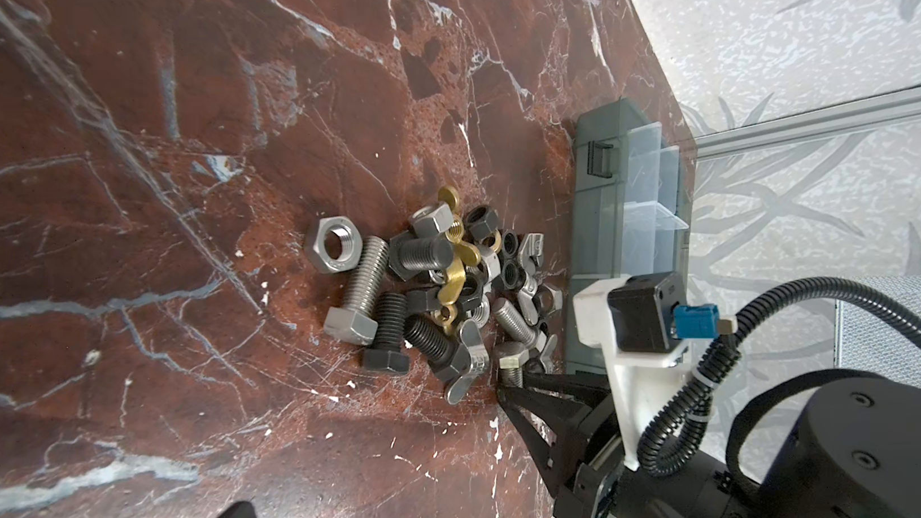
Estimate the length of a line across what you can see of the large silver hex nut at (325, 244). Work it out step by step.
Physical span ≈ 2.7 cm
Edges: (305, 244), (362, 244)
Span in the image = 362 - 305 = 57 px
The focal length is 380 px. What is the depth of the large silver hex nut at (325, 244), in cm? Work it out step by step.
Distance = focal length × physical span / span in the image = 380 × 2.7 / 57 = 18.0 cm
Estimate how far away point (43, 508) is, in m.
0.121
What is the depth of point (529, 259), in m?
0.304
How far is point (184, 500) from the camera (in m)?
0.148
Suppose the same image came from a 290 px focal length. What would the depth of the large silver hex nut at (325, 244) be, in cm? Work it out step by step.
Distance = focal length × physical span / span in the image = 290 × 2.7 / 57 = 13.7 cm
